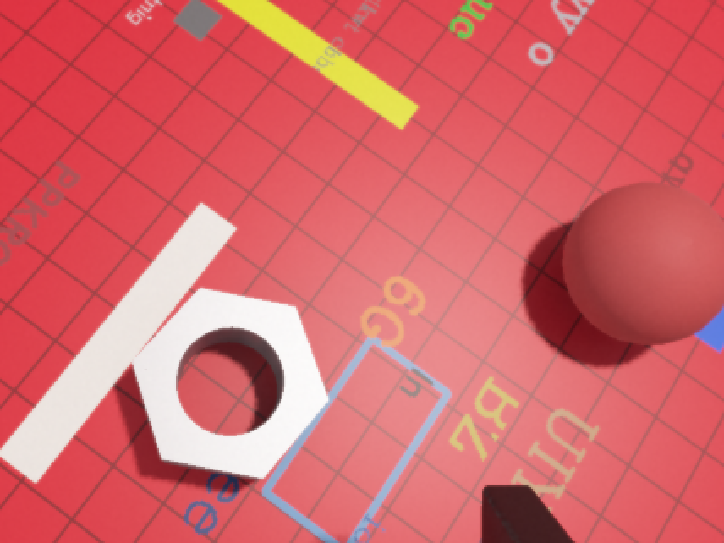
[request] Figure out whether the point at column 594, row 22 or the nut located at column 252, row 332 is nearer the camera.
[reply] the nut located at column 252, row 332
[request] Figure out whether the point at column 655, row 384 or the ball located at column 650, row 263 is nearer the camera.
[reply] the ball located at column 650, row 263
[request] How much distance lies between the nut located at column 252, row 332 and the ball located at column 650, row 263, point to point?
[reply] 9.1 centimeters
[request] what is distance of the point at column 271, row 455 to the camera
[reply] 20.1 centimeters
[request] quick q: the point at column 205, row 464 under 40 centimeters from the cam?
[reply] yes
